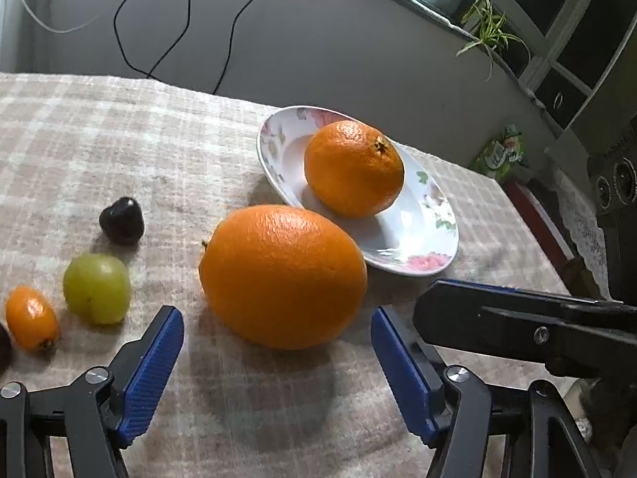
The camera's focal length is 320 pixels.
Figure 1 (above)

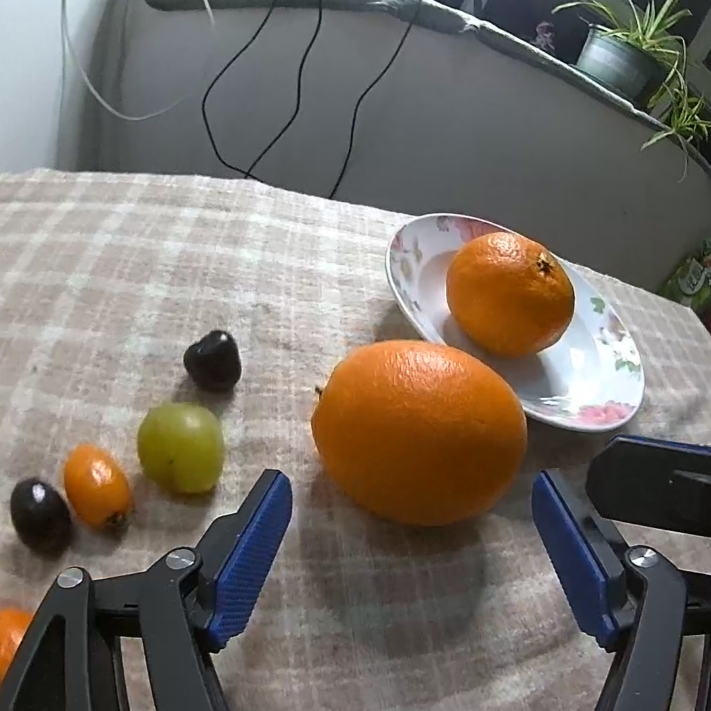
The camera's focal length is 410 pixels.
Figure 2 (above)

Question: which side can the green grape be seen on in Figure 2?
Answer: left

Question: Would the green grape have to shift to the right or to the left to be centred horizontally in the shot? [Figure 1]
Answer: right

